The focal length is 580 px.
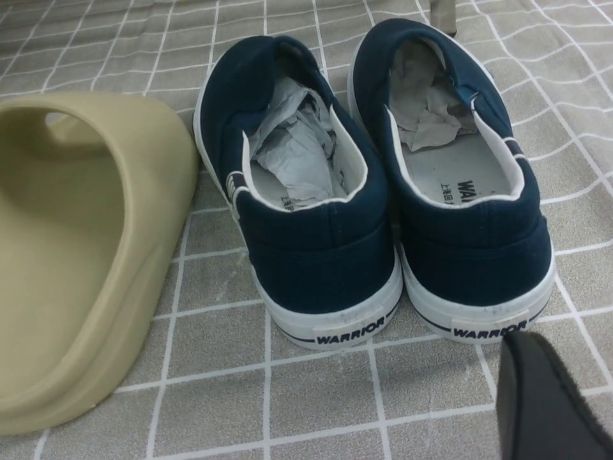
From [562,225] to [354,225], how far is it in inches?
5.42

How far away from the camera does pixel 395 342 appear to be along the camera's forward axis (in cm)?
26.7

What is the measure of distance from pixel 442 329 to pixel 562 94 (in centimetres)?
21.9

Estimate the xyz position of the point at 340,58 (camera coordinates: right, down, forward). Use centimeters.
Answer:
(2.9, -14.3, 48.3)

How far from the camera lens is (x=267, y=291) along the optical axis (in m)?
0.261

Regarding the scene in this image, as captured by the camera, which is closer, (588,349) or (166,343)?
(588,349)

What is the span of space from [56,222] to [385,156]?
0.647ft

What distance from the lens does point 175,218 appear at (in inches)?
13.24

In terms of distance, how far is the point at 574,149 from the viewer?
0.343 metres

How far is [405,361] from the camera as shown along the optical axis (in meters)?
0.259

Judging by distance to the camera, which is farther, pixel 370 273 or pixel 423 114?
pixel 423 114

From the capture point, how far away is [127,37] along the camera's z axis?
57.7cm

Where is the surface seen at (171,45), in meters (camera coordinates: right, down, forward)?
(-0.124, -0.170, 0.547)

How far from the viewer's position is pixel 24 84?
532 mm

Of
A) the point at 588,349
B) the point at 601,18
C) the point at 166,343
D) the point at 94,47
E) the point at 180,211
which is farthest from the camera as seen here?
the point at 94,47

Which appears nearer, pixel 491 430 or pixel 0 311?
pixel 491 430

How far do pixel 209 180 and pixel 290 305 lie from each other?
0.514ft

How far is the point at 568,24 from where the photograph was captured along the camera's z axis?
0.462m

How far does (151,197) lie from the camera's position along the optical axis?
1.043 ft

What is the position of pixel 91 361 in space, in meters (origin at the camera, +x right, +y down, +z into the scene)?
(-0.093, 0.057, 0.258)

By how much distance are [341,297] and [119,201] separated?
0.547 ft

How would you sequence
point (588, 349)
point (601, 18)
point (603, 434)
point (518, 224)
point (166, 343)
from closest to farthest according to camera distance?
point (603, 434) < point (518, 224) < point (588, 349) < point (166, 343) < point (601, 18)

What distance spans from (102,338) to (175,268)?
7.3 centimetres
